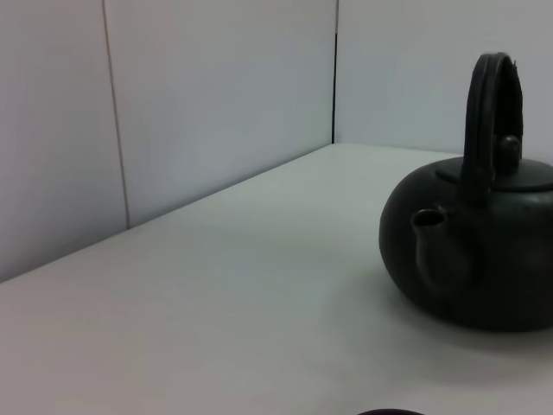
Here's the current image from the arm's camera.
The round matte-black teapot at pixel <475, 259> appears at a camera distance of 28.4 centimetres.
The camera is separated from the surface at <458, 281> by 28.5 centimetres.
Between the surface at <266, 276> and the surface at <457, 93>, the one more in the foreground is the surface at <266, 276>.
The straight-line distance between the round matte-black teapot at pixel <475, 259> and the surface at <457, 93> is 47.9 centimetres.
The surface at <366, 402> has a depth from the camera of 26.1 centimetres.
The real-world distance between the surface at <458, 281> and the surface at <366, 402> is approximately 8.2 centimetres.
